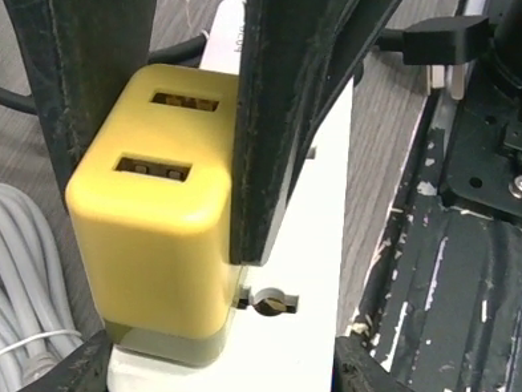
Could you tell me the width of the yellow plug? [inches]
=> 1.0in.
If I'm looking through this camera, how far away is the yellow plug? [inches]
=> 3.5in.
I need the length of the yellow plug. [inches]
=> 2.2in.
